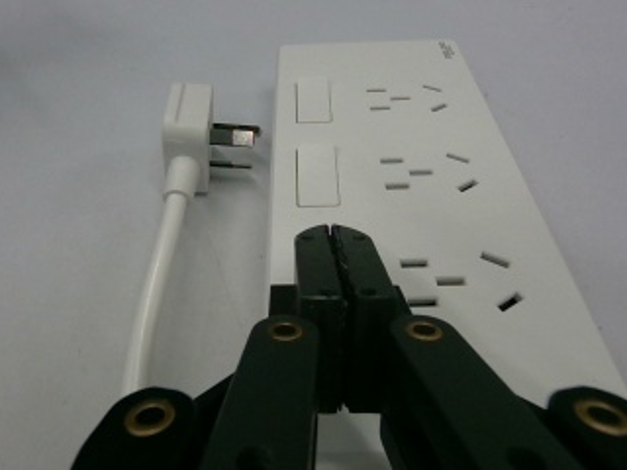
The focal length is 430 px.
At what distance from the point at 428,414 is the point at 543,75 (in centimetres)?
22.6

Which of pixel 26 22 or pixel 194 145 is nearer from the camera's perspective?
pixel 194 145

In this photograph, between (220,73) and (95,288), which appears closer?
(95,288)

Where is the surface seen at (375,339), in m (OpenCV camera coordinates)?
(0.011, 0.019, 0.077)

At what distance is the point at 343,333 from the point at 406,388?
0.016 metres

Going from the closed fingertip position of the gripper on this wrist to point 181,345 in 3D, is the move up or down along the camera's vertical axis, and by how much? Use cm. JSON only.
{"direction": "down", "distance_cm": 2.6}

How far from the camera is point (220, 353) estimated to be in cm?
13.1

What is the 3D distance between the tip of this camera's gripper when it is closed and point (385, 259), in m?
0.020

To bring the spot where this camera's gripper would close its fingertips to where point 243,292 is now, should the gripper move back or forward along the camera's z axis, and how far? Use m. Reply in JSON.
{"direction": "forward", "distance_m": 0.032}

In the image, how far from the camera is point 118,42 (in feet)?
0.841

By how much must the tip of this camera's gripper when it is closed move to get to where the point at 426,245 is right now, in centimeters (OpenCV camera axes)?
(3.0, -0.5, 1.4)

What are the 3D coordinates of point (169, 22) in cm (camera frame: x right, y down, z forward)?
(-9.4, -13.9, 27.1)

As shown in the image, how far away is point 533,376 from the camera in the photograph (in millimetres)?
102

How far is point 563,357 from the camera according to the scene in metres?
0.105

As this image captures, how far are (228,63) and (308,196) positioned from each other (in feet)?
0.456

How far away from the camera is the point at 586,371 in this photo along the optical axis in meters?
0.103

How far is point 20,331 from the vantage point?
0.135 m

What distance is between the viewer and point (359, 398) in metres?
0.079

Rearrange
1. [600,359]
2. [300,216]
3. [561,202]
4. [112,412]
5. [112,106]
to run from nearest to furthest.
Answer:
[112,412], [600,359], [300,216], [561,202], [112,106]

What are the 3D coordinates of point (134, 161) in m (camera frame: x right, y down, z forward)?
(-0.081, -0.033, 0.188)

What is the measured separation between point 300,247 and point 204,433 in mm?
46

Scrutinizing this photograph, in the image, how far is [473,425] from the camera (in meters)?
0.053

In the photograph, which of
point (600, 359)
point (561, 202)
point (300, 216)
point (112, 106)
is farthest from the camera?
point (112, 106)

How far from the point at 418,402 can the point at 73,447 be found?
10.2 centimetres

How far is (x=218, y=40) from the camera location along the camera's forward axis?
0.839ft

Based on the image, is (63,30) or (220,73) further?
(63,30)

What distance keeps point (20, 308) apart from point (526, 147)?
0.210 metres
